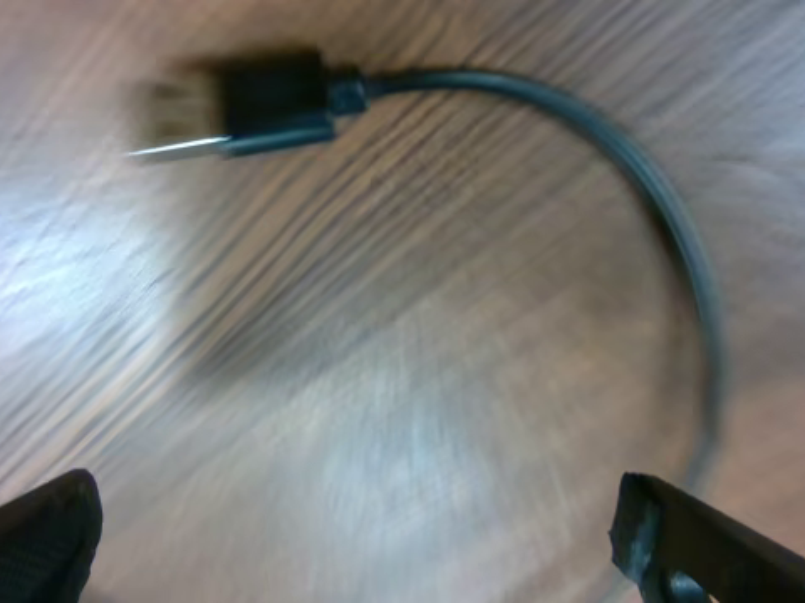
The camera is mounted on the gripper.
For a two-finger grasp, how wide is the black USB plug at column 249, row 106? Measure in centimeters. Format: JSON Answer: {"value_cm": 1.5}
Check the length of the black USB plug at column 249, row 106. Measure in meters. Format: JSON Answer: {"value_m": 0.036}
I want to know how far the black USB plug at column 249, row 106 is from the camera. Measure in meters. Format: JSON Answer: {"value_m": 0.089}
